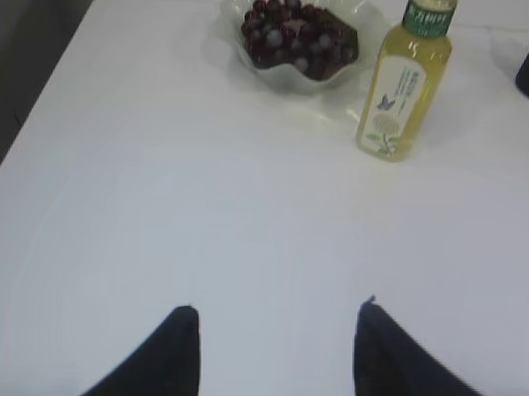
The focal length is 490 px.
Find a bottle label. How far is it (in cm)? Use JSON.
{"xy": [400, 81], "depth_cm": 42.9}
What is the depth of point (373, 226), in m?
0.45
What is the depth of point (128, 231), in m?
0.43
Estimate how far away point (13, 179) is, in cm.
46.4
